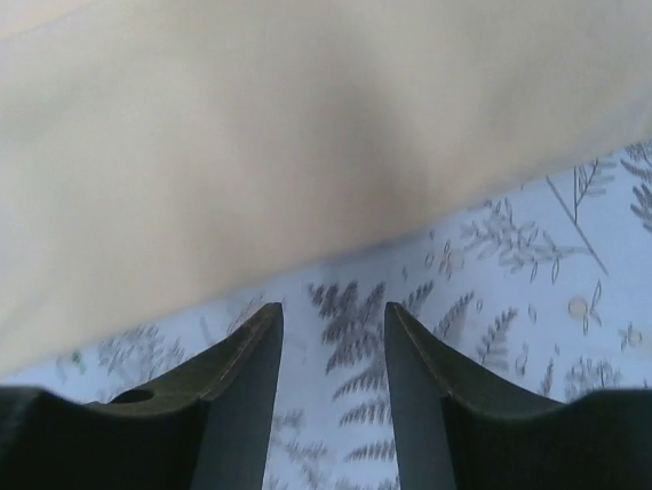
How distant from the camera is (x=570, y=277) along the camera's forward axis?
17.9 centimetres

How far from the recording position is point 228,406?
0.256 ft

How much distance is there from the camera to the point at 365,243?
0.183 m

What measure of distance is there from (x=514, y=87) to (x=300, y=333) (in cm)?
13.0

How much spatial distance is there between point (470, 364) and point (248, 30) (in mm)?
148

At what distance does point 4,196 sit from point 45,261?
34mm

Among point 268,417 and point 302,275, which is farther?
point 302,275

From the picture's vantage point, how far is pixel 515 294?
182mm

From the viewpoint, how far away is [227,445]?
0.254ft

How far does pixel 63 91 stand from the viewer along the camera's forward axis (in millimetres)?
191

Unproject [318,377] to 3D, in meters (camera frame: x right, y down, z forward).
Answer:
(-0.003, 0.058, 0.196)

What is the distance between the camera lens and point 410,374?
9.9cm

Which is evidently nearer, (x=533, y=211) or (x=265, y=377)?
(x=265, y=377)

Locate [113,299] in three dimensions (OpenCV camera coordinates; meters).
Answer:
(-0.095, 0.024, 0.201)

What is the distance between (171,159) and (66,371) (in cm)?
11.2

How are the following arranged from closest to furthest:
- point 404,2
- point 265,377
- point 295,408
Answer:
point 265,377
point 404,2
point 295,408

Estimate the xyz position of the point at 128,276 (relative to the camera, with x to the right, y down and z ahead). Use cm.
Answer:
(-8.7, 1.4, 19.9)

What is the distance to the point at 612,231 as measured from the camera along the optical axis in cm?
17.5

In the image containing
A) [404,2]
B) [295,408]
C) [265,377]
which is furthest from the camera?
[295,408]

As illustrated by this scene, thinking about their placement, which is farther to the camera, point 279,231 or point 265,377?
point 279,231

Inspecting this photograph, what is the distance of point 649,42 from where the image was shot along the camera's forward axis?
0.540ft

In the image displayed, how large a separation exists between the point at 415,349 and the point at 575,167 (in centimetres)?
11.8

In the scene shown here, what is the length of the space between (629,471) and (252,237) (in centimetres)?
16.7
